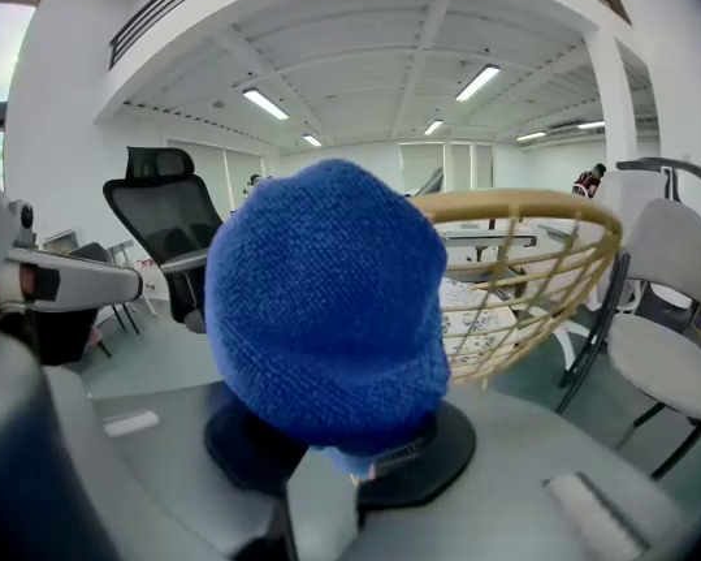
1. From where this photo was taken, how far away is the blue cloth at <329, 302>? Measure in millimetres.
52 mm
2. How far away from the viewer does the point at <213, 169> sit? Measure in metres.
3.366 m
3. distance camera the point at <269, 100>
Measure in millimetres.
1998 mm
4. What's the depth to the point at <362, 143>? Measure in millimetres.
5027 mm
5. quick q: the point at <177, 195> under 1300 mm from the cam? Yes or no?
yes
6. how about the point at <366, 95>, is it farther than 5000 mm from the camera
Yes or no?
no
